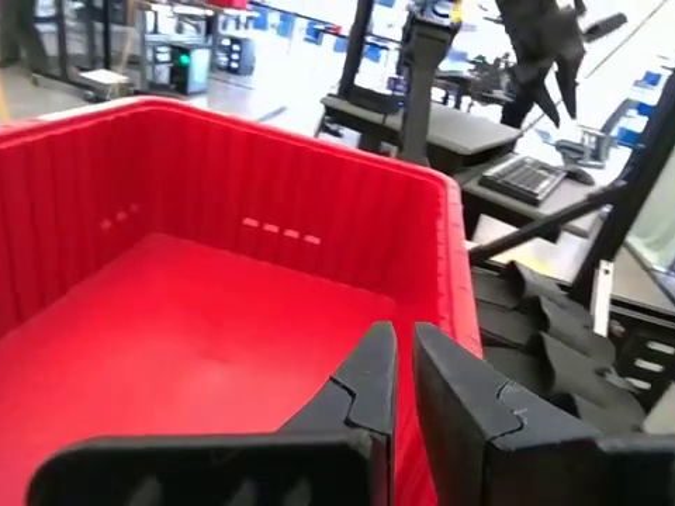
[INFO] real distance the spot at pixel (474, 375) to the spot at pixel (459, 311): 24.1 cm
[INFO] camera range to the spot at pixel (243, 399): 46.6 cm
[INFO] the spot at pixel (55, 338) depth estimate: 47.7 cm
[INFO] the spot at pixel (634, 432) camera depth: 48.4 cm
